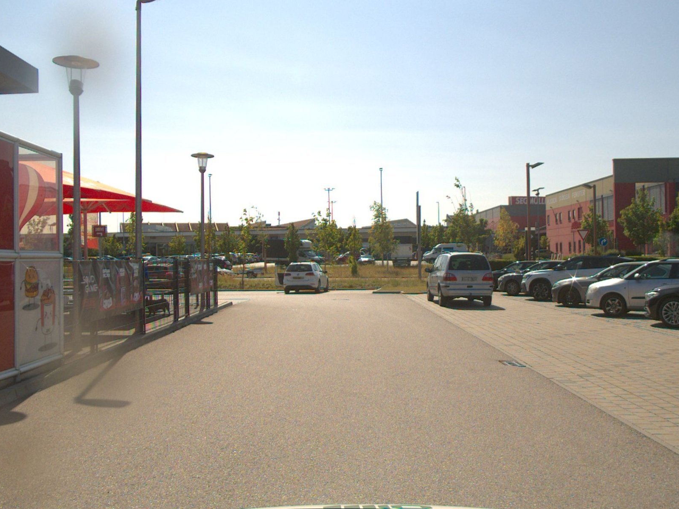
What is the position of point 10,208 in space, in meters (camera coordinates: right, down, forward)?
(-3.46, -0.46, 7.21)

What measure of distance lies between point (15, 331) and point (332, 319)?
10.1 m

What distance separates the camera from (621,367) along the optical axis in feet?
32.1

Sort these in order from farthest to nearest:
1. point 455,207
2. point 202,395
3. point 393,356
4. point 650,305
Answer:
point 455,207 > point 650,305 > point 393,356 > point 202,395

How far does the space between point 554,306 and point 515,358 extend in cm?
1170

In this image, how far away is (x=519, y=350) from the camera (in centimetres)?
1189

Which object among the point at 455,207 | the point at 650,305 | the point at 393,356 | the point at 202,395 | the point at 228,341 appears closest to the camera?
the point at 202,395

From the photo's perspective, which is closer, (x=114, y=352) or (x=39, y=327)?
(x=39, y=327)

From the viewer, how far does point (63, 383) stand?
788 centimetres

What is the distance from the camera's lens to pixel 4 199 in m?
7.14

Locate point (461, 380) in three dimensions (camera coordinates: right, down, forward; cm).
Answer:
(158, 155, 883)

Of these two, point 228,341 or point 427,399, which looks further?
point 228,341

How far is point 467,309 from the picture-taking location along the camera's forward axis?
68.6 feet

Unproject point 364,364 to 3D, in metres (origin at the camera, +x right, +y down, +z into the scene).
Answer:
(0.35, 1.49, 9.65)

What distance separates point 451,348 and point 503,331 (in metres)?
3.37

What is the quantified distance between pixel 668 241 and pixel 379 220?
3446 cm

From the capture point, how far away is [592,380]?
882cm

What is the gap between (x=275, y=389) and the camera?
7747mm

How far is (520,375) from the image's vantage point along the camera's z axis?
914cm

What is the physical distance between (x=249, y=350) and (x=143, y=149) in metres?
4.20

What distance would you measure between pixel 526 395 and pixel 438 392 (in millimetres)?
1018

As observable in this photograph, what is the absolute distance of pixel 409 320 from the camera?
56.5ft

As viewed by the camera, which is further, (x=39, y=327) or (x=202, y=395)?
(x=39, y=327)
